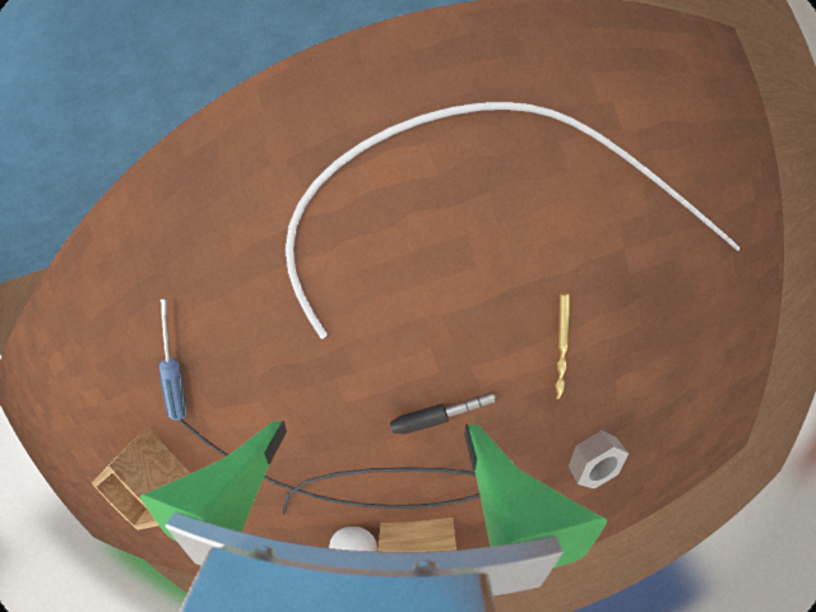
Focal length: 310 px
The ball — how far ahead of the fingertips along the approach axis?
a. 1.8 in
b. 1.3 in
Answer: a.
Give the two-axis move, ignoring depth, that centers the gripper on the bin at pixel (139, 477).
a. right: 8.1 in, up: 4.1 in
b. left: 8.1 in, down: 4.1 in
c. left: 8.1 in, up: 4.1 in
d. right: 8.1 in, down: 4.1 in
Answer: b.
To center the gripper on the ball, go left or right?
a. right
b. left
Answer: b.
Left or right of the claw is the plug?
a. left
b. right
Answer: b.
In the gripper frame, where vertically is the ball compared with the gripper's line of pointing?
a. down: 6.0 in
b. up: 6.0 in
Answer: a.
how far is the screwdriver at pixel (171, 376) off the gripper centerline, left or right?
a. left: 5.7 in
b. right: 5.7 in
Answer: a.
Please report the left/right offset of the spot at pixel (404, 351) from the gripper.
Answer: Right: 0.5 in.
